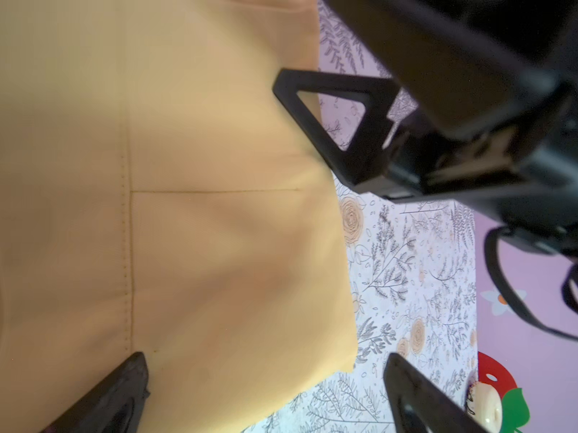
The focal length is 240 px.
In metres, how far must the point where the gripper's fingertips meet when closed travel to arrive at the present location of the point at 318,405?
0.126

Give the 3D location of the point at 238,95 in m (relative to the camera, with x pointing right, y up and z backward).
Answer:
(-0.028, 0.060, -0.129)

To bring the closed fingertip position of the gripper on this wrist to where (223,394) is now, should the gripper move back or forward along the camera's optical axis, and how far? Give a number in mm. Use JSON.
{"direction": "forward", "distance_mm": 18}

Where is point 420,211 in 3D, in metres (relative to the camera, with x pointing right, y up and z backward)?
(0.161, 0.004, -0.316)

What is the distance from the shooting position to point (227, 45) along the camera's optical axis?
0.126 metres

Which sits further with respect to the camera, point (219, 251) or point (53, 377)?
point (219, 251)

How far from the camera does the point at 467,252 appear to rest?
43.2 cm

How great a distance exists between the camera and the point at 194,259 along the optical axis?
4.43 inches

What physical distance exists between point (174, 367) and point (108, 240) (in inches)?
2.28

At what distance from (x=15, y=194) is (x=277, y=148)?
11.5cm

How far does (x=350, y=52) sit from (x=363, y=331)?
9.28 inches

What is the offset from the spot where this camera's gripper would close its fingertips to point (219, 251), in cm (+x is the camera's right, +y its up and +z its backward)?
(-2.7, 3.7, -2.9)

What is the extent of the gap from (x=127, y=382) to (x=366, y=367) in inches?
8.38

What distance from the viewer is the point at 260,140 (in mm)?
138

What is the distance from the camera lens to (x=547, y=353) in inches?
16.97

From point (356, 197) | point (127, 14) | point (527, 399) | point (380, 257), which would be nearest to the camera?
point (127, 14)

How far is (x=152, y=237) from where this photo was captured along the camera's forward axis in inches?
4.03

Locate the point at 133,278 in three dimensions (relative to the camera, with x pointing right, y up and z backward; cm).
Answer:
(-6.7, -2.5, -9.7)

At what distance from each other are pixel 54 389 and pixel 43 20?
121 mm

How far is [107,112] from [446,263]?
0.419m

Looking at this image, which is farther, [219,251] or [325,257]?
[325,257]

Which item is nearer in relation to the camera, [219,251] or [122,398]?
[122,398]

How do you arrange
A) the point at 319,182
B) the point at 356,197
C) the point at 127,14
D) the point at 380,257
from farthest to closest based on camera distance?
the point at 380,257
the point at 356,197
the point at 319,182
the point at 127,14

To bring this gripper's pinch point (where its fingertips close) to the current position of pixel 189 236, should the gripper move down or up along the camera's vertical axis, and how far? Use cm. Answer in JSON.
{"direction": "up", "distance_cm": 4.5}

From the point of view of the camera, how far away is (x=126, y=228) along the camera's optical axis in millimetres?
97

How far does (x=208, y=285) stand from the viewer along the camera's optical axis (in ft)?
0.378

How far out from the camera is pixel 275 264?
0.462 ft
